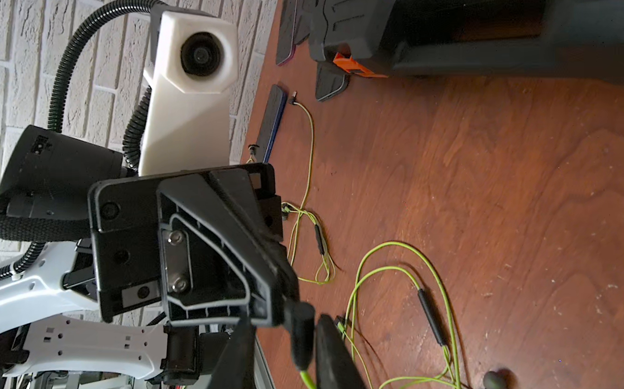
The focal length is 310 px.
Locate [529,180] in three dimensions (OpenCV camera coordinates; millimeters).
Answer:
(134, -10, 208)

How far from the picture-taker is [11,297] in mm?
263

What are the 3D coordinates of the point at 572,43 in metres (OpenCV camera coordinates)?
(0.104, -0.058, 0.130)

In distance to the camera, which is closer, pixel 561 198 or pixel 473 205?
pixel 561 198

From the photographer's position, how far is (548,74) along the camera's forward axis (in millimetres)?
167

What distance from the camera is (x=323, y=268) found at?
0.40m

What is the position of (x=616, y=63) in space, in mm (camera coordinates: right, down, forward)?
(123, -50, 132)

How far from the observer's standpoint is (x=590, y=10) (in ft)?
0.39

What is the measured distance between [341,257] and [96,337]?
0.35 meters

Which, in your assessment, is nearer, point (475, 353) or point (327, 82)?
point (475, 353)

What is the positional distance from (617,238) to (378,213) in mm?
172

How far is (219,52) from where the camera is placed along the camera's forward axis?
139mm

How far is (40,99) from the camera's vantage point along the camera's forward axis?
571 millimetres

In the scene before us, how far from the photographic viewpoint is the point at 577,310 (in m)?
0.19

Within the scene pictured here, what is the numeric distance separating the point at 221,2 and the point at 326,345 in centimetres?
76.5

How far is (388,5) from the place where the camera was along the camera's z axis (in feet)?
0.73

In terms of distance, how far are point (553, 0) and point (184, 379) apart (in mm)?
612

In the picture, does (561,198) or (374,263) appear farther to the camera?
(374,263)

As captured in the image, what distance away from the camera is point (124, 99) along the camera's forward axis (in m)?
0.64

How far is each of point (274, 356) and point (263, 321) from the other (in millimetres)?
416

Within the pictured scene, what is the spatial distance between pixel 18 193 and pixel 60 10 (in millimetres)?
600

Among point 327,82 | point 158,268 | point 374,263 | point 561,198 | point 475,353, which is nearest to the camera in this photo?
point 158,268

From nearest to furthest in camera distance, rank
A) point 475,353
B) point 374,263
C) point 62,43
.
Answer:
point 475,353, point 374,263, point 62,43
